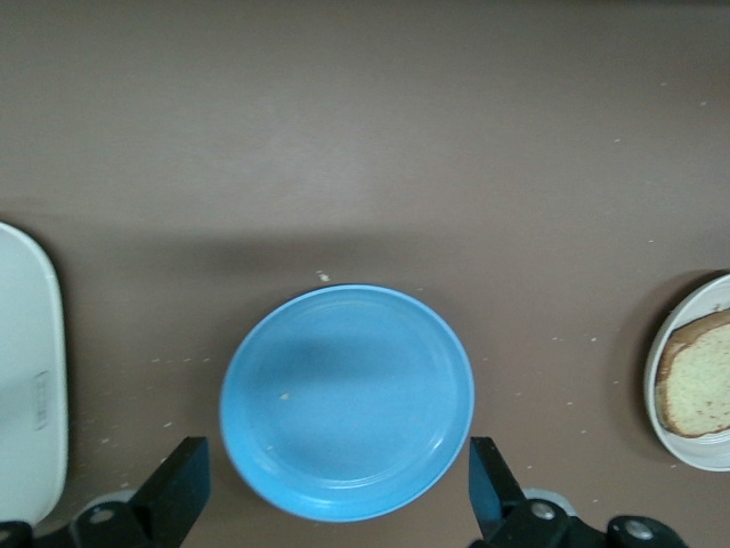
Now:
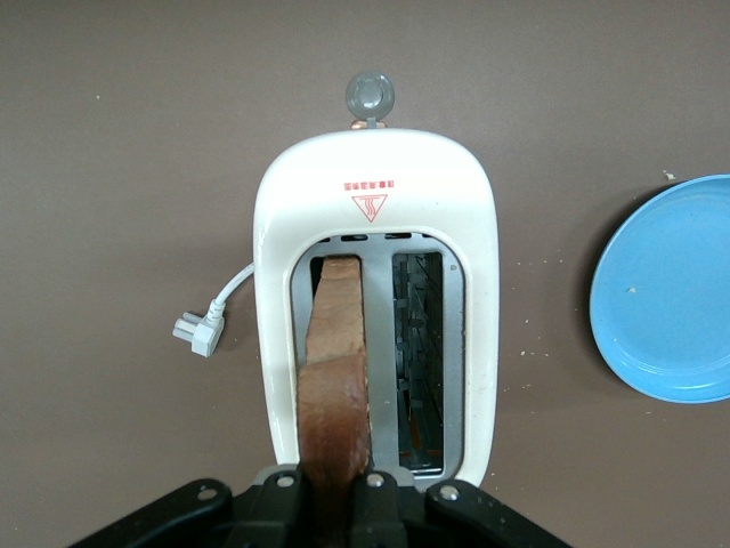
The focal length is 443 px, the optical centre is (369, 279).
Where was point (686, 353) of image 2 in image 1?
[349, 463]
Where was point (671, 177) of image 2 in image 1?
[325, 278]
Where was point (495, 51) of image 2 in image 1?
[116, 122]
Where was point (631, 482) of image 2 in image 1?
out of view
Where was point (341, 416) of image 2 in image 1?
moved
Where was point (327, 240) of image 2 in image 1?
out of view
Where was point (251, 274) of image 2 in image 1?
out of view
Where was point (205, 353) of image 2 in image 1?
out of view
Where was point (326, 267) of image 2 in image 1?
out of view
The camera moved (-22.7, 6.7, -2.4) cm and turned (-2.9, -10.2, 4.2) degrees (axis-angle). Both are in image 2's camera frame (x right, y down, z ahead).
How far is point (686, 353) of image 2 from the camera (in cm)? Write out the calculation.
Match in image 1: (349, 463)
Lens distortion: small
Corrected for the turn = (349, 463) rotated by (2.9, 10.2, -4.2) degrees = (440, 437)
Shift in x = 440 - 686 = -246 px
Pixels from centre = 440 - 369 = 71 px
Depth = (focal length × move right - pixels from centre × move ahead) / shift = (443 × (-22.7) - 71 × (-2.4)) / (-246) = (-10056.1 - (-170.4)) / (-246) = -9885.7 / (-246) = 40.2 cm
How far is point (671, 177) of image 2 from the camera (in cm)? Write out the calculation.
Match in image 1: (325, 278)
Lens distortion: small
Corrected for the turn = (325, 278) rotated by (2.9, 10.2, -4.2) degrees = (403, 256)
Shift in x = 403 - 671 = -268 px
Pixels from centre = 403 - 369 = 34 px
Depth = (focal length × move right - pixels from centre × move ahead) / shift = (443 × (-22.7) - 34 × (-2.4)) / (-268) = (-10056.1 - (-81.6)) / (-268) = -9974.5 / (-268) = 37.2 cm
